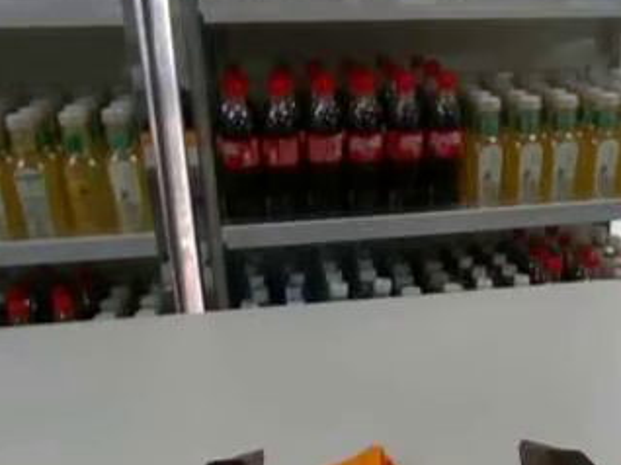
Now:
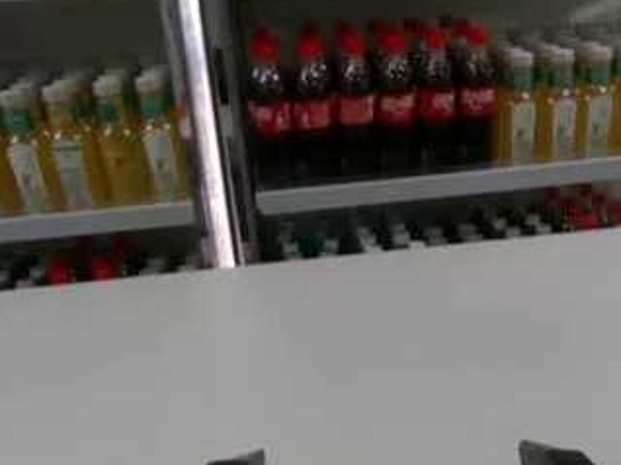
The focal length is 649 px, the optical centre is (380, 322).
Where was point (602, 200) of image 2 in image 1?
[568, 241]
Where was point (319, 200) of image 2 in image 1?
[285, 236]
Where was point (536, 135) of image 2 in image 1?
[502, 178]
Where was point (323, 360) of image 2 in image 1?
[265, 421]
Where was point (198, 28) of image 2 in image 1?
[168, 62]
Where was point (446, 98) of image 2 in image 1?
[414, 140]
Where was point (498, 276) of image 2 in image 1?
[450, 332]
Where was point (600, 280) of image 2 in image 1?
[550, 340]
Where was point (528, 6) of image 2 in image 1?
[499, 50]
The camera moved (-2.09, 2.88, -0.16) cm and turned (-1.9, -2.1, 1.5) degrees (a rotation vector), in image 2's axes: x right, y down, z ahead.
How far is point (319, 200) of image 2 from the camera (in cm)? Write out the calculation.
Match in image 1: (285, 236)
Lens distortion: small
Corrected for the turn = (285, 236) rotated by (1.9, 2.1, -1.5) degrees = (306, 217)
Shift in y = 217 - 200 = 17 px
Pixels from centre = 217 - 322 = -105 px
Depth = (focal length * move down - pixels from centre * move ahead) / shift = (649 * 2.88 - (-105) * (-0.16)) / 17 = (1869.12 - 16.8) / 17 = 1852.32 / 17 = 109.0 cm
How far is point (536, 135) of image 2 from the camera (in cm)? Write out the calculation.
Match in image 1: (502, 178)
Lens distortion: small
Corrected for the turn = (502, 178) rotated by (1.9, 2.1, -1.5) degrees = (524, 151)
Shift in y = 151 - 135 = 16 px
Pixels from centre = 151 - 322 = -171 px
Depth = (focal length * move down - pixels from centre * move ahead) / shift = (649 * 2.88 - (-171) * (-0.16)) / 16 = (1869.12 - 27.36) / 16 = 1841.76 / 16 = 115.1 cm
